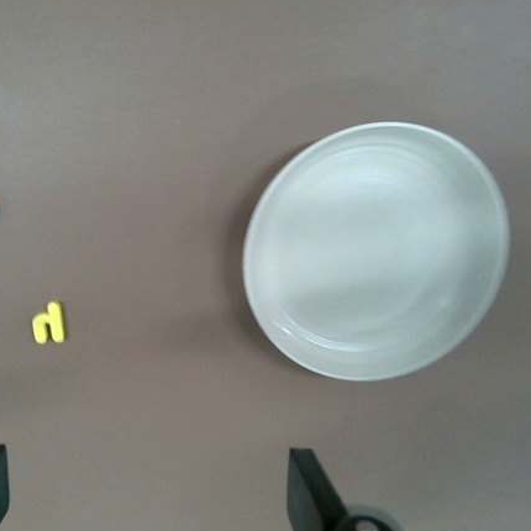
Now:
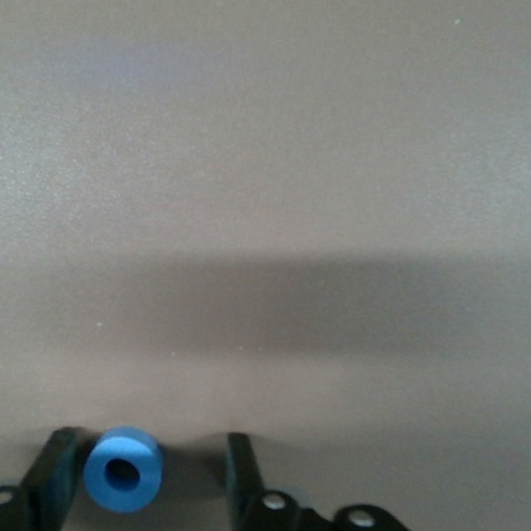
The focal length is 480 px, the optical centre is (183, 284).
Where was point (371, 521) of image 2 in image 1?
on the gripper
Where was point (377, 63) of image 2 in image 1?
[31, 10]
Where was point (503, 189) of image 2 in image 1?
[97, 54]
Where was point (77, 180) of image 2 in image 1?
out of view
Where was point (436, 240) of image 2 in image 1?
[76, 82]
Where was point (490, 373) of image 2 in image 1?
[115, 136]
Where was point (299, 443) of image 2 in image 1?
[46, 183]
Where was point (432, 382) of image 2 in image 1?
[92, 144]
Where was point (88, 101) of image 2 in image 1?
out of view
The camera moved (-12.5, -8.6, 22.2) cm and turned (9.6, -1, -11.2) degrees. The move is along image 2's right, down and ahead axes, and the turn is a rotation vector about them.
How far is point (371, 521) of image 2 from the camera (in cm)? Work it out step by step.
In image 1: it moves with the camera, so can't triangulate
Depth ≈ 10.3 cm
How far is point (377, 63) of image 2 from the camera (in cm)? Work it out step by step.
In image 1: (31, 10)
Lens distortion: small
Without the rotation = (31, 10) rotated by (-9.6, 1, 11.2) degrees = (96, 88)
Disparity in x = 96 - 377 = -281 px
Pixels from centre = 96 - 183 = -87 px
Depth = (focal length · move right - pixels from centre · move ahead) / disparity = (480 · (-12.5) - (-87) · 22.2) / (-281) = (-6000 - (-1931.4)) / (-281) = -4068.6 / (-281) = 14.5 cm
